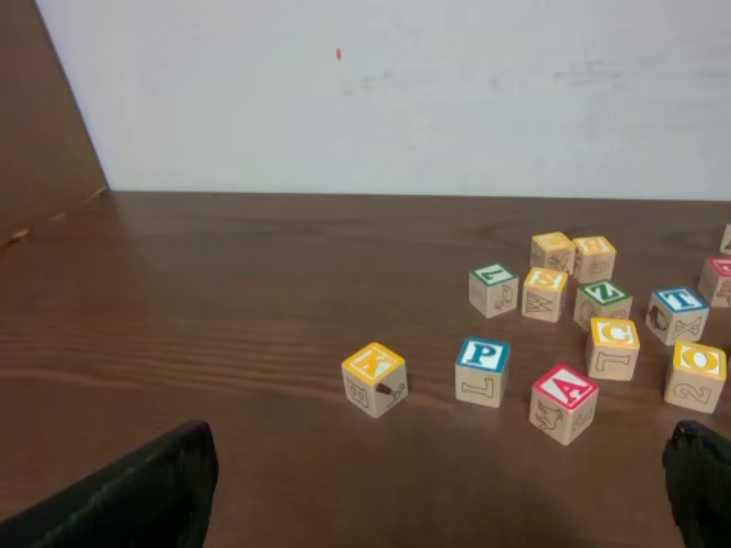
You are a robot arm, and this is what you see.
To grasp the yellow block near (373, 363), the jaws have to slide left.
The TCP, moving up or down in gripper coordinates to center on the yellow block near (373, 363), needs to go 4.7 inches down.
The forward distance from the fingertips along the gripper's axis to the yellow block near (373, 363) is 7.5 inches.
